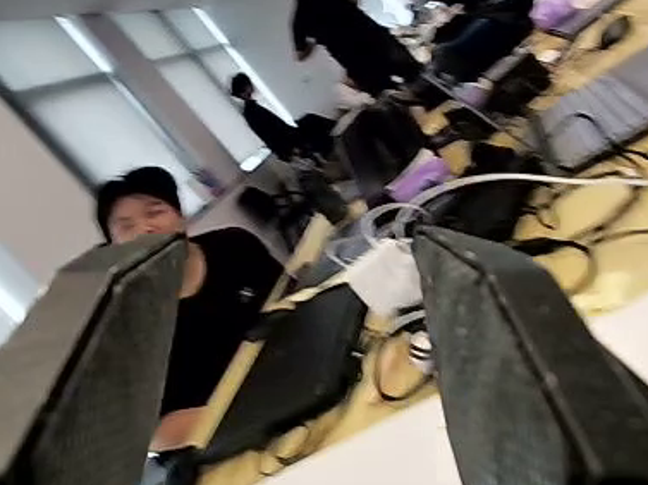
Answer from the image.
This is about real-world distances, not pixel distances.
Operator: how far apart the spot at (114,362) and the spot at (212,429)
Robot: Around 78.9 centimetres, point to point.
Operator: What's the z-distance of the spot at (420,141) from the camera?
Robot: Somewhere near 115.8 centimetres.
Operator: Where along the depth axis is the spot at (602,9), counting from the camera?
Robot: 131.4 centimetres or so.
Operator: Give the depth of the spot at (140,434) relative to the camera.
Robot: 7.9 centimetres.
